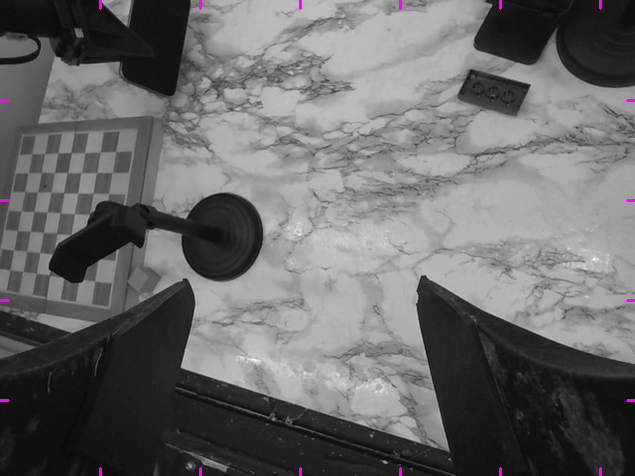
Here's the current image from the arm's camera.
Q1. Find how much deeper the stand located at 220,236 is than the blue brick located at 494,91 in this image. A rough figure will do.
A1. 0.08 m

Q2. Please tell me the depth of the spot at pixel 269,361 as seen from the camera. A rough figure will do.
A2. 0.46 m

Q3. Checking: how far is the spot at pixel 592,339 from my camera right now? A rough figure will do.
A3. 0.35 m

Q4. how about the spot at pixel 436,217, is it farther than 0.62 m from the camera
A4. no

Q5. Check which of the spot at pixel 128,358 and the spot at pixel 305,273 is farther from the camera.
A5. the spot at pixel 305,273

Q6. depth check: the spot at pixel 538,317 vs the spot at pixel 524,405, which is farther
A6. the spot at pixel 538,317

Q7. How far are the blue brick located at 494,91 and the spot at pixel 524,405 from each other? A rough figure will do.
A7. 0.41 m

